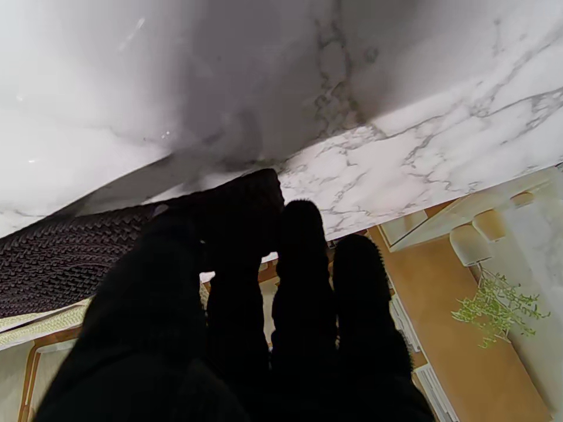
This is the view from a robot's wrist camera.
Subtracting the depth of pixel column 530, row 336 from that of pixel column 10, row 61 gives -570 mm.
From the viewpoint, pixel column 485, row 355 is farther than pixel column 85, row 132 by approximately 521 mm.
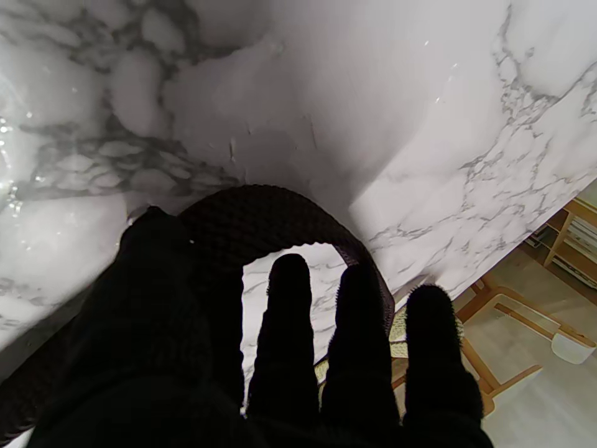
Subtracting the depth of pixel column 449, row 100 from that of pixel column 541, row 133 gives 77 mm.
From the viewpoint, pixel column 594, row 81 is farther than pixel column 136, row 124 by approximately 131 mm.
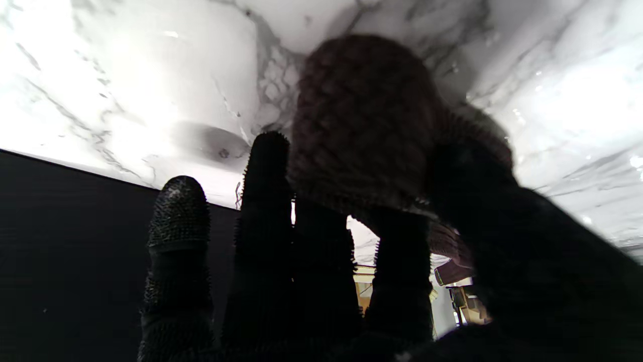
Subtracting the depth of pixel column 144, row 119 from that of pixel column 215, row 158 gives 28 mm.
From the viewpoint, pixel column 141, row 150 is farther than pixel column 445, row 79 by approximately 32 mm.
